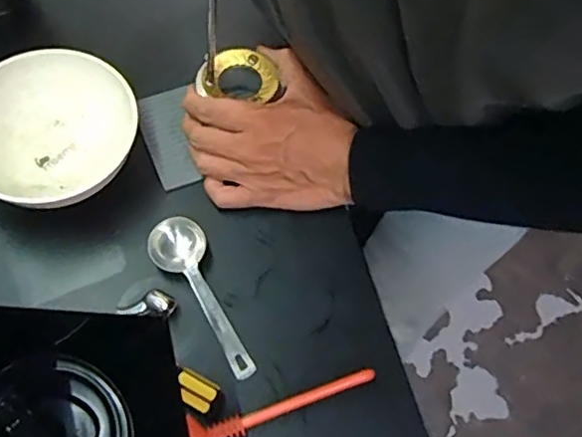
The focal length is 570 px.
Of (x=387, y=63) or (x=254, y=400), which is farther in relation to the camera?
(x=254, y=400)

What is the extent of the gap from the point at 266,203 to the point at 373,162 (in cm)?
9.1

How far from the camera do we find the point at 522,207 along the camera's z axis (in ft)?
1.26

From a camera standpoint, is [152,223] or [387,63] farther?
[152,223]

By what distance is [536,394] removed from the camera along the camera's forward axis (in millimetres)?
1441

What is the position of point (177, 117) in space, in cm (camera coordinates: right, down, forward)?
(-10.3, -9.1, 51.2)

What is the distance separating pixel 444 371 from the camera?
1.45 metres

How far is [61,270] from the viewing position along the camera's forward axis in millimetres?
441

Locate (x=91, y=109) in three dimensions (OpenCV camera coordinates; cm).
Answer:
(-17.7, -9.7, 49.3)

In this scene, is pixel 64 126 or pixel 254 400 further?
pixel 64 126

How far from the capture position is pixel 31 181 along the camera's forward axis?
46.1 cm

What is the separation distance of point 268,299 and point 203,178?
0.387 feet

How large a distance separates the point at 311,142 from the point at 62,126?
22.2 cm

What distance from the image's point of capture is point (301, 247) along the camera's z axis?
469mm

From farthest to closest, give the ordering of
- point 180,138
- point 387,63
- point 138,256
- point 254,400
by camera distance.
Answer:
1. point 180,138
2. point 138,256
3. point 254,400
4. point 387,63

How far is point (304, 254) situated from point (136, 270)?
0.446 feet

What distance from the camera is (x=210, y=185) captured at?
1.570ft

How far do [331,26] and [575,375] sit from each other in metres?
1.38

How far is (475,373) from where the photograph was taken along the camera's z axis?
144.4 cm

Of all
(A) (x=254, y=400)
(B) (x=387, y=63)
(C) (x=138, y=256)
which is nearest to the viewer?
(B) (x=387, y=63)

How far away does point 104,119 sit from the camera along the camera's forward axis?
49.3cm

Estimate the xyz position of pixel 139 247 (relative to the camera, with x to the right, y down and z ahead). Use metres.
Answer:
(-0.123, 0.024, 0.457)

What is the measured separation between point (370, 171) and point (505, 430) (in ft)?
3.80
